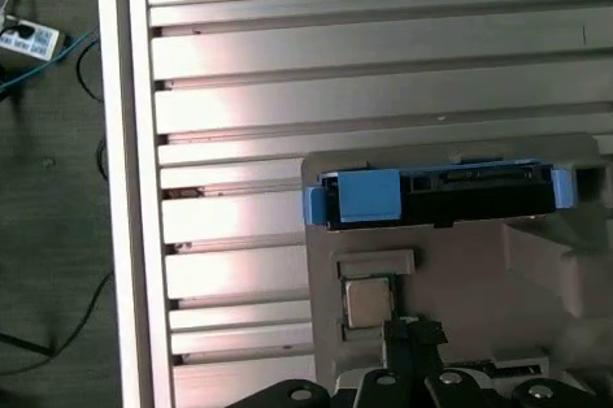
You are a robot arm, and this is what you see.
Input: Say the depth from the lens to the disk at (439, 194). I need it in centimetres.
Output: Depth: 22.3 cm.
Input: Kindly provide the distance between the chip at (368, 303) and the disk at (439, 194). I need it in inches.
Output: I'd say 6.3 in.
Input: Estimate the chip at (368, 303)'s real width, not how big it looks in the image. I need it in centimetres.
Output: 3.2 cm, roughly.
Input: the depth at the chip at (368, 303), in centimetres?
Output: The camera is 35.4 cm from the chip at (368, 303).
